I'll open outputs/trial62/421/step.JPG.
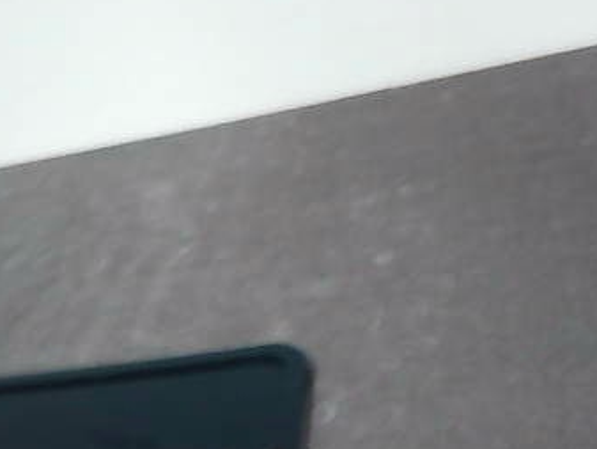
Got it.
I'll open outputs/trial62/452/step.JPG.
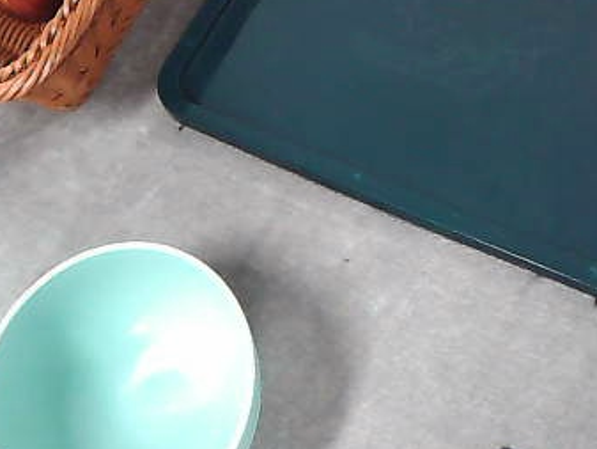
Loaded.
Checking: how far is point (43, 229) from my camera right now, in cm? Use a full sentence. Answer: The estimated depth of point (43, 229) from the camera is 41 centimetres.
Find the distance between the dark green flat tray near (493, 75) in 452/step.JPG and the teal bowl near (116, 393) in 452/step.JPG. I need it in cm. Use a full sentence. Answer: The actual distance between the dark green flat tray near (493, 75) in 452/step.JPG and the teal bowl near (116, 393) in 452/step.JPG is close to 22 centimetres.
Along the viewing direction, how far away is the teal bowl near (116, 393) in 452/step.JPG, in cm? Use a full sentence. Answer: The camera is separated from the teal bowl near (116, 393) in 452/step.JPG by 36 centimetres.
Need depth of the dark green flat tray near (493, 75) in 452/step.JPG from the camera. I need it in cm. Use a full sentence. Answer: The depth of the dark green flat tray near (493, 75) in 452/step.JPG is 37 centimetres.
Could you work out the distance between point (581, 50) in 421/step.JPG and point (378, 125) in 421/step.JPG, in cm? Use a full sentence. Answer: In the real scene, point (581, 50) in 421/step.JPG and point (378, 125) in 421/step.JPG are separated by 18 centimetres, point to point.
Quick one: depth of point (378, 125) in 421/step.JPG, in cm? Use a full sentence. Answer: Seen from the camera, point (378, 125) in 421/step.JPG lies at a depth of 68 centimetres.
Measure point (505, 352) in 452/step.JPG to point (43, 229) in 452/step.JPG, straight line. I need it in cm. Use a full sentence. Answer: The estimated distance from point (43, 229) in 452/step.JPG to point (505, 352) in 452/step.JPG is 24 centimetres.
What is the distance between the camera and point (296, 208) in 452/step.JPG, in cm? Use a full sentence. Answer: The z-distance from the camera to point (296, 208) in 452/step.JPG is 38 centimetres.
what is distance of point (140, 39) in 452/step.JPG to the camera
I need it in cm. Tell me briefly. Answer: The scene depth at point (140, 39) in 452/step.JPG is 45 centimetres.
